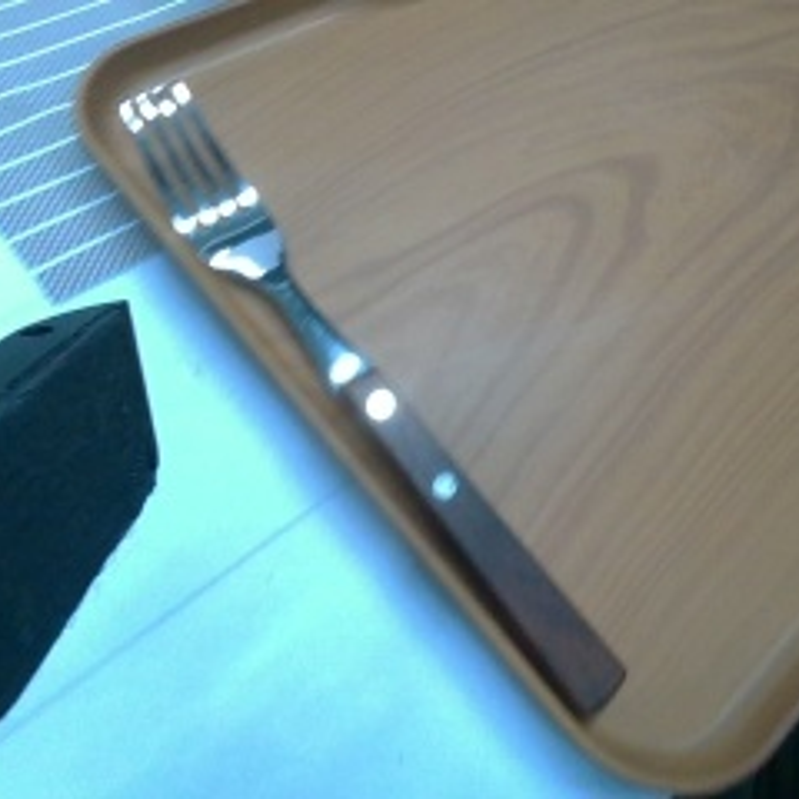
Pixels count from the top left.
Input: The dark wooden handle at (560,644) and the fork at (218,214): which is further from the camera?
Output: Of the pair the dark wooden handle at (560,644) and the fork at (218,214), the one farther out is the fork.
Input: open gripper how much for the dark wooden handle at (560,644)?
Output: Side to side, the width of the dark wooden handle at (560,644) is about 0.014 metres.
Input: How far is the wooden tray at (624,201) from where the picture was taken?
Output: The range from the camera to the wooden tray at (624,201) is 0.240 metres.
